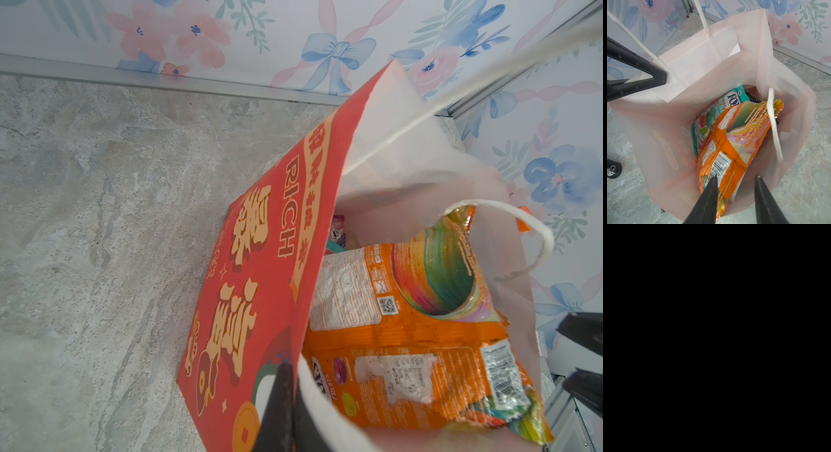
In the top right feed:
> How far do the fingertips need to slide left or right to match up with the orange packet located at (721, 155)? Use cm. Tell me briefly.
Maybe 1.4 centimeters left.
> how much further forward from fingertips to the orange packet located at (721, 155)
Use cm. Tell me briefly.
Still 4.1 centimeters.
